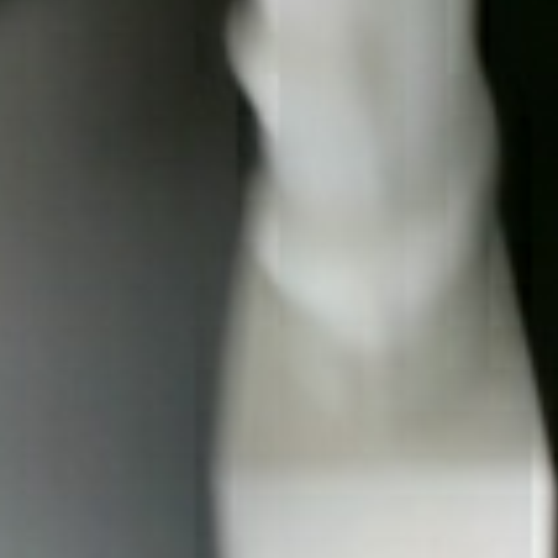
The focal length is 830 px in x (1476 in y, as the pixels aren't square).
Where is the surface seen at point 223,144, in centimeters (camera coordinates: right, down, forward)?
(-0.7, -0.9, 10.1)

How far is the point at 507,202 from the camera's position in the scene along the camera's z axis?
0.101 m

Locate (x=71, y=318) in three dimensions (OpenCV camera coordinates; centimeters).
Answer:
(-2.7, 0.3, 11.0)

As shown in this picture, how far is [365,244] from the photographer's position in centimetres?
7.6

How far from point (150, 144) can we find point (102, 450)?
0.090 feet

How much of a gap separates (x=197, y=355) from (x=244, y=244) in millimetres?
12

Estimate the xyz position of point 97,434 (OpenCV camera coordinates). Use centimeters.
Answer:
(-2.5, 1.2, 11.4)

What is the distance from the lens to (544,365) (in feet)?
0.351

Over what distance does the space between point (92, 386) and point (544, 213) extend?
6.0cm

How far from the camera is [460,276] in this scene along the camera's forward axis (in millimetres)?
79

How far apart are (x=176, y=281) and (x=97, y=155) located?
0.013 meters

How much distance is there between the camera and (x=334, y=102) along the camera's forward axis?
69 millimetres

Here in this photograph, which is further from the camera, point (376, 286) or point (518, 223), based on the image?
point (518, 223)

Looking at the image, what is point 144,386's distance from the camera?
112 mm

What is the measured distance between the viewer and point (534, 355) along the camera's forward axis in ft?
0.351

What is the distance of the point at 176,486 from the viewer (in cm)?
11.6

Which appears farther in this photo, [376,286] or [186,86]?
[186,86]

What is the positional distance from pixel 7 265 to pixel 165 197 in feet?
0.072

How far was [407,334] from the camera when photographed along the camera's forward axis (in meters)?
0.076
